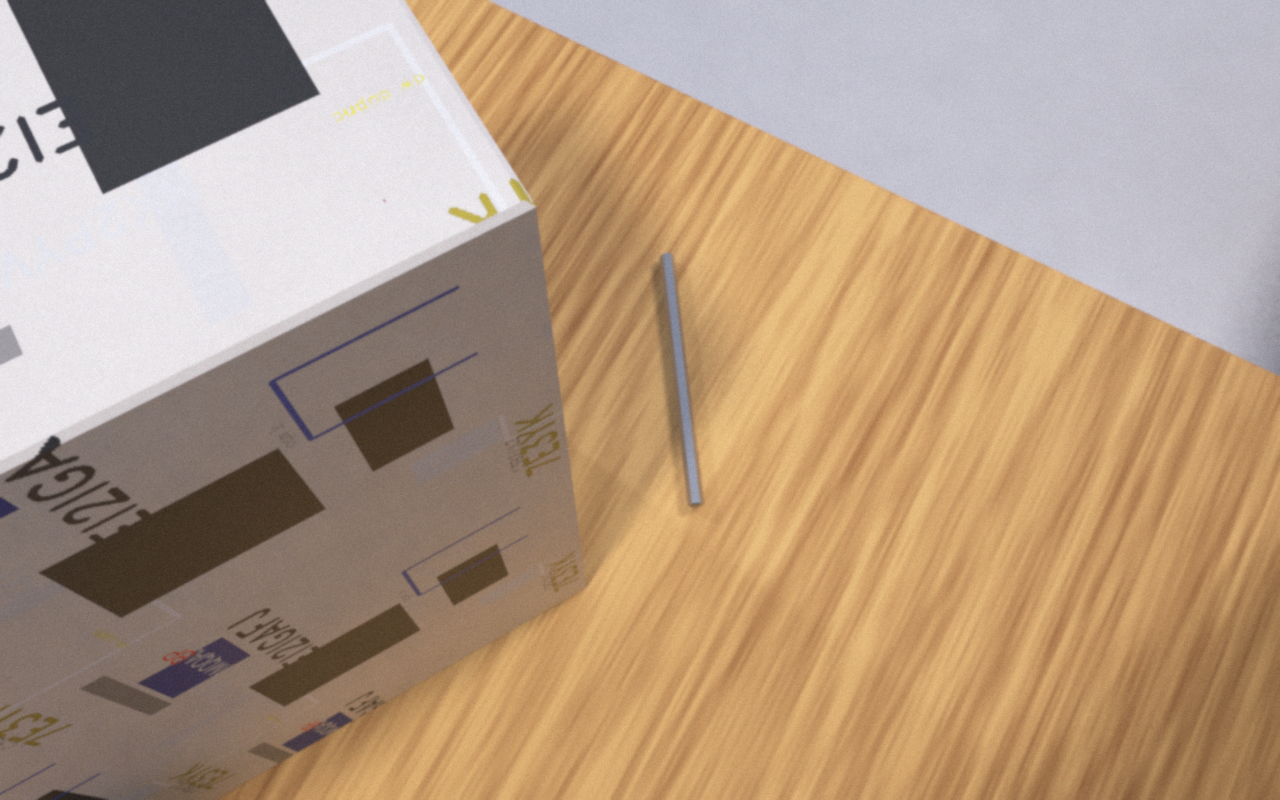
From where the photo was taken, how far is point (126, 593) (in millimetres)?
148

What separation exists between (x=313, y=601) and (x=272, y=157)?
0.275ft

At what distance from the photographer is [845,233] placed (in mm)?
310

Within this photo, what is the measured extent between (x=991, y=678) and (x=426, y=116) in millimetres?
195

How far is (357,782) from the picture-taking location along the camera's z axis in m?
0.261

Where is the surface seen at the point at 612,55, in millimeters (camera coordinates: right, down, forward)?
(-32, -404, 1463)

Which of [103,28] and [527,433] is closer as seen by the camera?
[103,28]

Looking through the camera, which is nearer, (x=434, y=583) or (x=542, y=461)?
(x=542, y=461)

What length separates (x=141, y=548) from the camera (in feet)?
0.460

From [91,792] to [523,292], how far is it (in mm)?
131

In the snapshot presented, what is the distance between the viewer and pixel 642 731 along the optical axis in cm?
26.5

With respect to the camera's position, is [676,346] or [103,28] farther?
[676,346]

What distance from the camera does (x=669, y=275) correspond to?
30.1 cm

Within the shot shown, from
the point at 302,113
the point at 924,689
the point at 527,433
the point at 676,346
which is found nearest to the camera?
the point at 302,113

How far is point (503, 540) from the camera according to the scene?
212 millimetres

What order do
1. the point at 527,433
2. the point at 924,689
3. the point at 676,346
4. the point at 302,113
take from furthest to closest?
the point at 676,346 > the point at 924,689 > the point at 527,433 > the point at 302,113

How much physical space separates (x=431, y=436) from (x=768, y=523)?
0.138 meters

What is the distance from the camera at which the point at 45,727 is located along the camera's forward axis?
171 millimetres

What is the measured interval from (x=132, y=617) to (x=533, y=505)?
0.068 metres

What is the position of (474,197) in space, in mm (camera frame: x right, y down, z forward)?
(-16, -20, 122)

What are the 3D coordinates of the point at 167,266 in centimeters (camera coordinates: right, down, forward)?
(-4.5, -1.3, 11.9)

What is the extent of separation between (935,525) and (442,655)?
113 millimetres

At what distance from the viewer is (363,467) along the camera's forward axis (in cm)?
15.4
